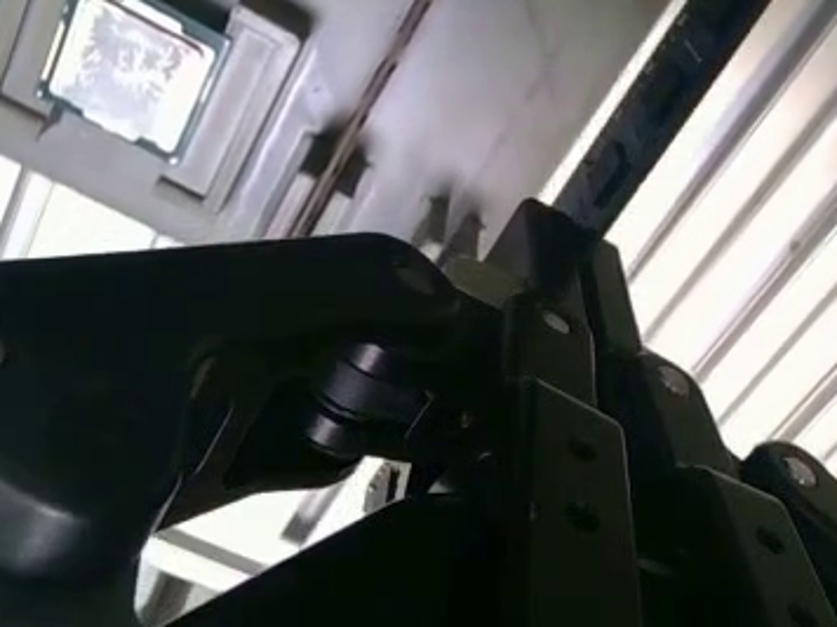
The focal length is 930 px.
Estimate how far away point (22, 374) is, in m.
0.075
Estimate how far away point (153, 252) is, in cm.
9.4
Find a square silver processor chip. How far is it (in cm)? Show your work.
Position in the image: (130, 66)
Edge pixels: (61, 32), (203, 99)
Size in pixels = sqrt((203 - 61)^2 + (99 - 32)^2) = 157 px
Actual size: about 3.6 cm
Depth = focal length * actual size / size in pixels = 930 * 3.6 / 157 = 21.3 cm
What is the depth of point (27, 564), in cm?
6.8
